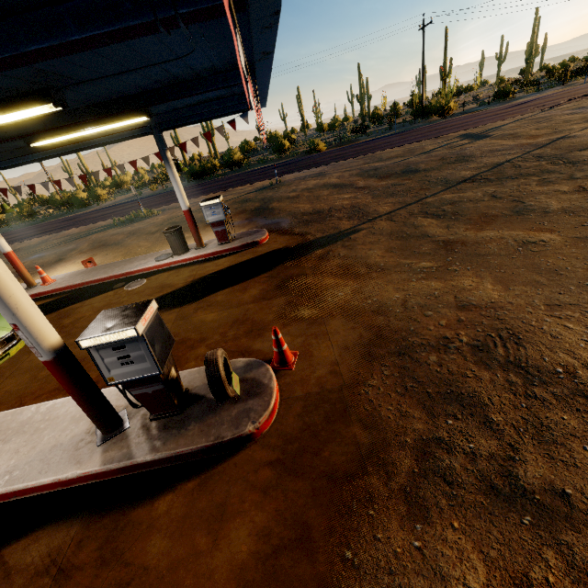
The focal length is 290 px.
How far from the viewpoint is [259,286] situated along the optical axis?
7.40 meters

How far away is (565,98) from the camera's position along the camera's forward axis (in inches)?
821

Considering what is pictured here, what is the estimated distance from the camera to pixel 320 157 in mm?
23344

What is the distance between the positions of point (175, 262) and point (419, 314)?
8011 mm

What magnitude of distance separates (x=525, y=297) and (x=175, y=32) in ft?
20.0

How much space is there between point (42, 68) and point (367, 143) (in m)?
25.1

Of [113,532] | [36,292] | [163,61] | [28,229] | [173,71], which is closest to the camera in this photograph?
[113,532]

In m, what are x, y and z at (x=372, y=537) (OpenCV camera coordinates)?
(0.70, 2.18, 2.63)

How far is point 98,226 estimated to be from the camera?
18844mm

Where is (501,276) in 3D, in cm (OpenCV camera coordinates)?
(395, -34, 561)

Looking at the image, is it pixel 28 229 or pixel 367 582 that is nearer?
pixel 367 582

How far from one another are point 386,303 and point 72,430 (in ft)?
17.8

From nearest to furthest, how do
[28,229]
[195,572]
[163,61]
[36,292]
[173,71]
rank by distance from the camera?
[195,572]
[163,61]
[173,71]
[36,292]
[28,229]

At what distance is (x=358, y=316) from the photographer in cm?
551

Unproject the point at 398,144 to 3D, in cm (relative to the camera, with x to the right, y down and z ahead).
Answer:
(704, -1008, 1984)

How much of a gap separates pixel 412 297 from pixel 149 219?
53.7 ft

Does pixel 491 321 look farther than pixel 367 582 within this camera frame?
Yes

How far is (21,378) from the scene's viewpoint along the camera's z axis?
5.99 metres

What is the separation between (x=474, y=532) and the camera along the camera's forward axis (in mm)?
2500

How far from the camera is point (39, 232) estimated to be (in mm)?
21750

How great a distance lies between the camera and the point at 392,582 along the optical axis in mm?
2359

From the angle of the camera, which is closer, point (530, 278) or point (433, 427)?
point (433, 427)

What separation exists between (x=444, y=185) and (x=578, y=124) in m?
9.16
